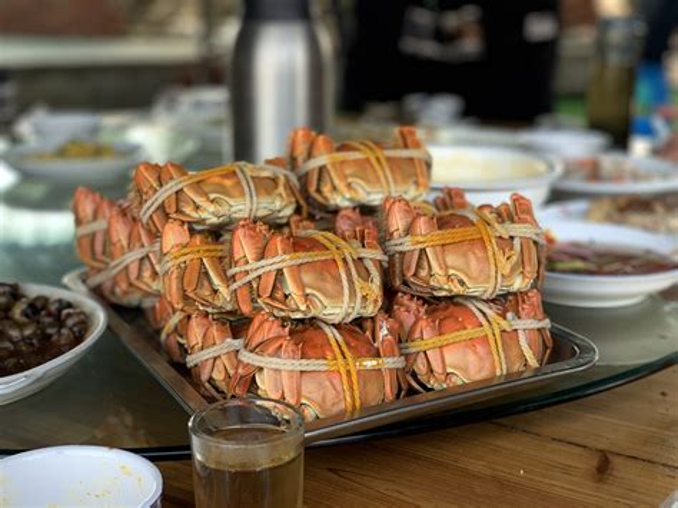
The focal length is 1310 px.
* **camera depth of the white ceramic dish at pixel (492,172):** 54.2 in
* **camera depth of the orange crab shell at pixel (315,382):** 31.4 in
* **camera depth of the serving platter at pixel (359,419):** 31.0 in
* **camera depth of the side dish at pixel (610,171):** 62.2 in
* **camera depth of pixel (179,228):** 33.8 in
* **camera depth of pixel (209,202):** 34.8 in
